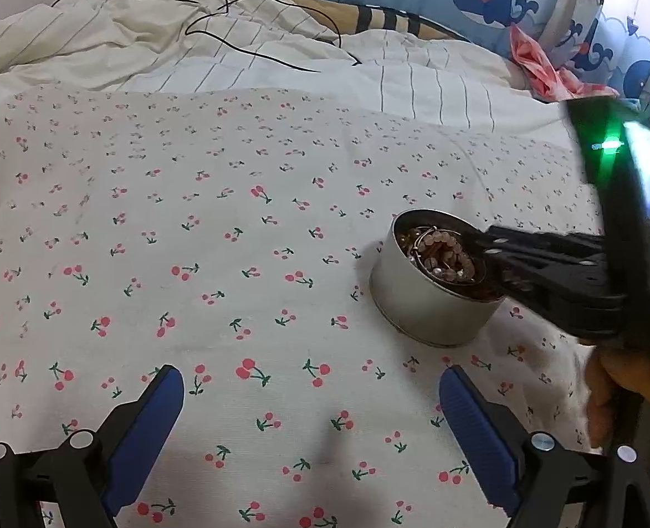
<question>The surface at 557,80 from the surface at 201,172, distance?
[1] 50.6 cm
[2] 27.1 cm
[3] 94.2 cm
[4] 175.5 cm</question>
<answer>[3]</answer>
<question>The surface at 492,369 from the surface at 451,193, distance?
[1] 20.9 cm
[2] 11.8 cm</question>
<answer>[1]</answer>
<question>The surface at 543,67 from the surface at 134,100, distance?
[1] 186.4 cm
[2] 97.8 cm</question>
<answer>[2]</answer>
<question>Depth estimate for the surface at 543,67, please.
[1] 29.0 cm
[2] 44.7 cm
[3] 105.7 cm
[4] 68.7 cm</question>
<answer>[4]</answer>
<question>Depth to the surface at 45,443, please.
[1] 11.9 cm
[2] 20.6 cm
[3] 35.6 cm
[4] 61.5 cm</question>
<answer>[1]</answer>
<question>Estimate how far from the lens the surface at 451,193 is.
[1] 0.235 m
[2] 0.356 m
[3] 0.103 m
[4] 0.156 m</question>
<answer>[2]</answer>
